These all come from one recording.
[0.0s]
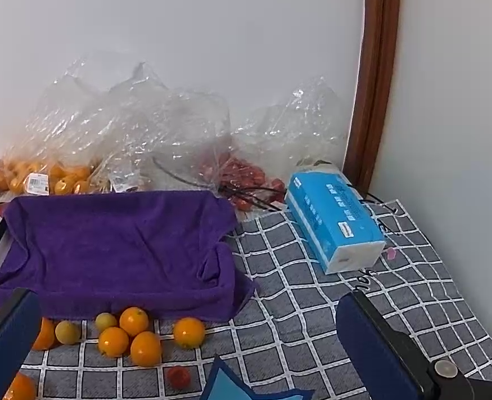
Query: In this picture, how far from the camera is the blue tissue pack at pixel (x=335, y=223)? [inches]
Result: 17.3 inches.
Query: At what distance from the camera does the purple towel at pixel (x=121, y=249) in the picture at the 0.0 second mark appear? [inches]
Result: 17.7 inches.
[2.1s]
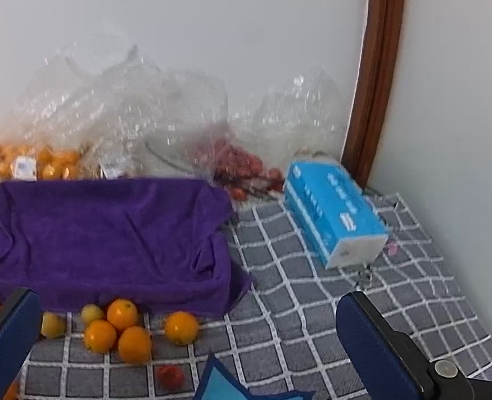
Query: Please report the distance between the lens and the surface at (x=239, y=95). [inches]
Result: 24.6 inches.
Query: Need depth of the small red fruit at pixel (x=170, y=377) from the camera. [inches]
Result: 11.1 inches.
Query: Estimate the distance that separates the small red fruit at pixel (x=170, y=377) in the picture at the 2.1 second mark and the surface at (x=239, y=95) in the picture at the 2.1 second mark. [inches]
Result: 19.5 inches.
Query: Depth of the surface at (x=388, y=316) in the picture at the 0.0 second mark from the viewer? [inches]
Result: 15.0 inches.
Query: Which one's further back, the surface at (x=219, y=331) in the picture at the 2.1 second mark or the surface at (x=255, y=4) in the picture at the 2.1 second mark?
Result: The surface at (x=255, y=4) in the picture at the 2.1 second mark.
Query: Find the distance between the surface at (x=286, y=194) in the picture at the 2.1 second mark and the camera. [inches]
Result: 20.3 inches.
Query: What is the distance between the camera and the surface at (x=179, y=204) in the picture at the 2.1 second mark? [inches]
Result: 18.8 inches.
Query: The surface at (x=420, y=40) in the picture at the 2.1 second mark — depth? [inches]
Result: 20.2 inches.
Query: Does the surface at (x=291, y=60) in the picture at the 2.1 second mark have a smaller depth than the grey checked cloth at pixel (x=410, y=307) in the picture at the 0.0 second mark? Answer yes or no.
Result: No.
